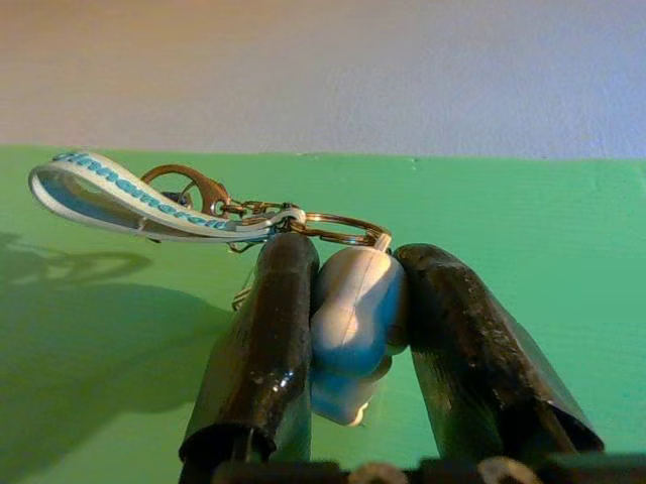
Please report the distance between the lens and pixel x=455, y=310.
68 mm
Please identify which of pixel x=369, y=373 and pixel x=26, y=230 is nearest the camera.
pixel x=369, y=373
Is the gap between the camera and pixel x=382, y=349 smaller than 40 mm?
no
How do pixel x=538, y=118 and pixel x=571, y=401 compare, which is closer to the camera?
pixel x=571, y=401
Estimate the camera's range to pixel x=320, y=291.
86 mm
